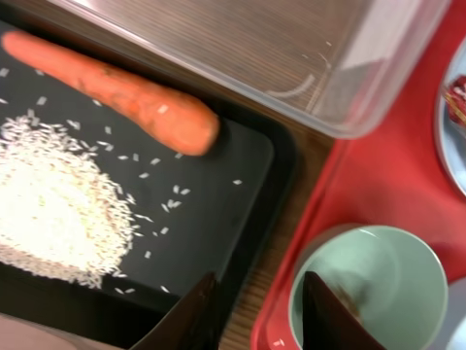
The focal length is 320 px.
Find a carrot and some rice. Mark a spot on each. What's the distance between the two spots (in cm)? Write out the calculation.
Carrot: pixel (176, 118), depth ≈ 19.8 cm
Rice: pixel (59, 234), depth ≈ 23.6 cm
Difference across the image ≈ 12.8 cm
Depth difference = 23.6 − 19.8 = 3.8 cm
Total distance = √(difference across the image² + depth difference²) = √(12.8² + 3.8²) = 13.4 cm
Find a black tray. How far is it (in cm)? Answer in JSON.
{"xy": [220, 223], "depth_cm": 25.1}
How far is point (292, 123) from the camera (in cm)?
24.8
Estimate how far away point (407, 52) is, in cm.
15.4
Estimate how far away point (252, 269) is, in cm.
24.8
